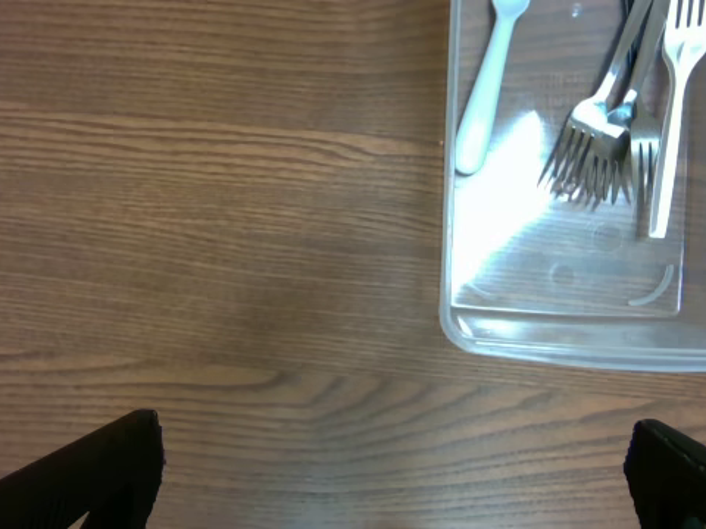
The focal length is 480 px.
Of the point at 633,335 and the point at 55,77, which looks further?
the point at 55,77

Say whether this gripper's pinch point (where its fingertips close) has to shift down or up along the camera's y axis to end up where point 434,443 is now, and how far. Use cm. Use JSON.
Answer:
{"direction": "down", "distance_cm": 8.4}

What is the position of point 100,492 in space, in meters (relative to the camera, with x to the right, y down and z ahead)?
(-0.041, 0.037, 0.081)

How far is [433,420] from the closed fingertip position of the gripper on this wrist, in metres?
0.233

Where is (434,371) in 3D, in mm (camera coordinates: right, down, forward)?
(55, 71, 313)

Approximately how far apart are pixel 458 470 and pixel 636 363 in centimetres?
14.8

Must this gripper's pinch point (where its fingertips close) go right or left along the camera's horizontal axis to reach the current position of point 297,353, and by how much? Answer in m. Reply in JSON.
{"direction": "left", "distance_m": 0.044}

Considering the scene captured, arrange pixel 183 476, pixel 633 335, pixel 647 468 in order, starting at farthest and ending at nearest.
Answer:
1. pixel 183 476
2. pixel 633 335
3. pixel 647 468

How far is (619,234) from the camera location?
30.3cm

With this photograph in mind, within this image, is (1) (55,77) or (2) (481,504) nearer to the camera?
(2) (481,504)

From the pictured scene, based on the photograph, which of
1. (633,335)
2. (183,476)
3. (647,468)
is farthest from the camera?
(183,476)

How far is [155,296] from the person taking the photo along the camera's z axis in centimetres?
32.9

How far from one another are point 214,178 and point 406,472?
0.233 m

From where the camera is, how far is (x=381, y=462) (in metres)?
0.315

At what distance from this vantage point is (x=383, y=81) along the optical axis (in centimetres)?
31.9

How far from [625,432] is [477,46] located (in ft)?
0.912

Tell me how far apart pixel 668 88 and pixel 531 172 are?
11.0cm

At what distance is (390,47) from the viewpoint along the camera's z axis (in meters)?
0.318

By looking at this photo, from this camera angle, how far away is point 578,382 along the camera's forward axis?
30.4 cm

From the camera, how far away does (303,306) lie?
1.051ft

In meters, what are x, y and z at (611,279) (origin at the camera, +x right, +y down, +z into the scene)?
(0.172, 0.010, 0.303)

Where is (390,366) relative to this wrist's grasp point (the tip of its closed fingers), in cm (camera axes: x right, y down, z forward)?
(1.7, 3.3, 22.0)

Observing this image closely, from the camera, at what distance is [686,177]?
0.300 meters

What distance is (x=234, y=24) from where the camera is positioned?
32.8 centimetres

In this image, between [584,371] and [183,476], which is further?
[183,476]

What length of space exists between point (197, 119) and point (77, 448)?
11.26 inches

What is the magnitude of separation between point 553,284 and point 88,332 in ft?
1.018
